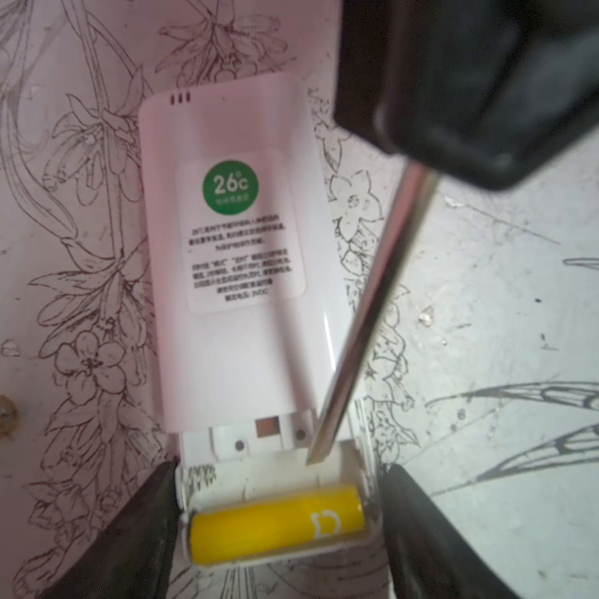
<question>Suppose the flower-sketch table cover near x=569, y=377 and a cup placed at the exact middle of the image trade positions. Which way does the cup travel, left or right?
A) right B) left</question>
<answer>A)</answer>
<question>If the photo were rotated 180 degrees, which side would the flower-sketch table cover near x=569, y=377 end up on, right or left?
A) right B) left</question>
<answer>B)</answer>
